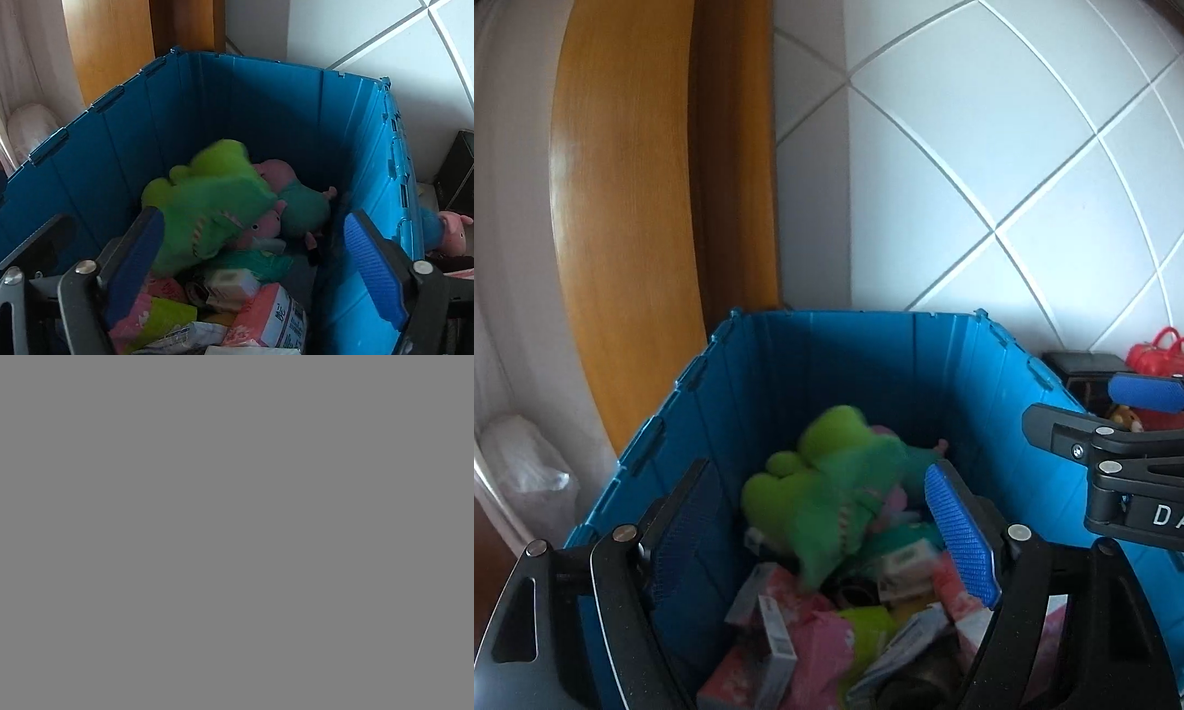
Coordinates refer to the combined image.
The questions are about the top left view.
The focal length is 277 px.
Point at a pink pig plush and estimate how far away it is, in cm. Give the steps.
Position in the image: (275, 171)
Edges: (289, 164), (316, 232)
Apparent span = √((316 − 289)² + (232 − 164)²) = 73 px
True span ≈ 14.4 cm
Depth = focal length × true span ÷ apparent span = 277 × 14.4 ÷ 73 = 54.6 cm
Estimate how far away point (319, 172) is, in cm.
56.3
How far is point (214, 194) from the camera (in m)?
0.39
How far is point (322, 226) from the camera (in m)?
0.50
